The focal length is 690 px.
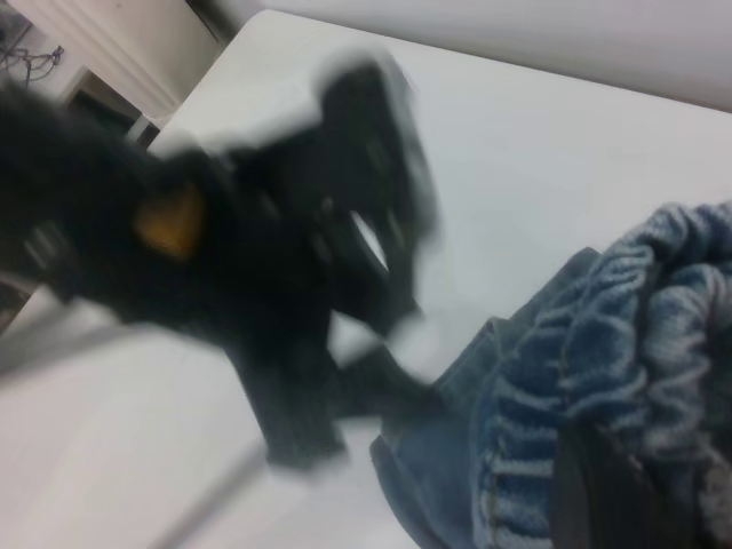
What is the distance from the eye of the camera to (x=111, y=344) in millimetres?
643

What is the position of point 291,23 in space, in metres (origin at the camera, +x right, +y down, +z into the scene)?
(-0.075, -0.277, 0.754)

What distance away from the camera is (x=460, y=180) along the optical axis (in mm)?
497

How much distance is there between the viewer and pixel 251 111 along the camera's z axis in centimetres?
71.5

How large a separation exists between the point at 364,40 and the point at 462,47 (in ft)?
0.335

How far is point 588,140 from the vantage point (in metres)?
0.450

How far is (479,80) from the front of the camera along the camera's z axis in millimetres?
534

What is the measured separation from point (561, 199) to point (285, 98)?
0.343 metres

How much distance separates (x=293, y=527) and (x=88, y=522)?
207 mm

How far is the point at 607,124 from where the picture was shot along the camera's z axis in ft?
1.469

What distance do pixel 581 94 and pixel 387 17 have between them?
24.4 centimetres

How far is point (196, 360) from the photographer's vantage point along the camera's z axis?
1.846 ft

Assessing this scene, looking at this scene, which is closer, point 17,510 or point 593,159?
point 593,159

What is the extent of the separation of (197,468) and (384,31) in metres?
0.434

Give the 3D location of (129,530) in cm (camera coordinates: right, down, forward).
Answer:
(-17.0, 18.4, 51.6)

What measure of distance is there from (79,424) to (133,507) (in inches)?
4.90

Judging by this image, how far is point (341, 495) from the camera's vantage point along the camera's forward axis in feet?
1.391

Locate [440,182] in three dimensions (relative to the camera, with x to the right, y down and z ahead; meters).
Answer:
(0.058, -0.071, 0.507)

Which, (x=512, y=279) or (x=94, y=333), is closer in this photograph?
(x=512, y=279)

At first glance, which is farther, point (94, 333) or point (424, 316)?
point (94, 333)

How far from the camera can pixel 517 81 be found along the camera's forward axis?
0.511 meters
